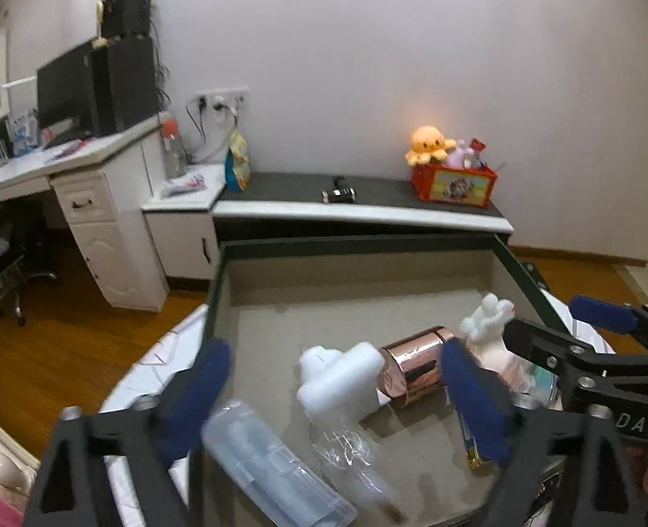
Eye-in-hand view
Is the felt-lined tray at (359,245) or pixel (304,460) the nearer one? pixel (304,460)
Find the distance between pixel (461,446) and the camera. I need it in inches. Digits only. 6.5
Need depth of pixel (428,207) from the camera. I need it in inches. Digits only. 42.7
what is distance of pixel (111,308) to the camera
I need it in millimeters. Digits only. 1117
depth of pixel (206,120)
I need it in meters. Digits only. 1.107
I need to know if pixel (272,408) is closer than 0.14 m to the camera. No
